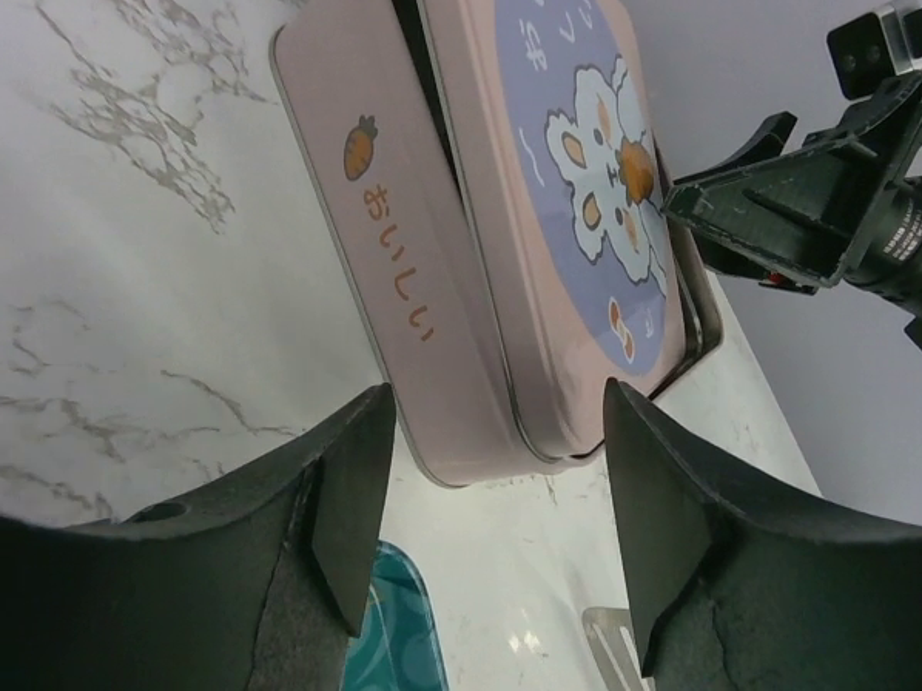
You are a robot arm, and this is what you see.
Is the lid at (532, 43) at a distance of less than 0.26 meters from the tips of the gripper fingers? Yes.
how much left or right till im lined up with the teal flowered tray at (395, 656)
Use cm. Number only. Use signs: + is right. -3.0
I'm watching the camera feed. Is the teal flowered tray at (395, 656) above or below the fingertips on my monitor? Below.
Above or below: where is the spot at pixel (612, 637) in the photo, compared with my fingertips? Below.
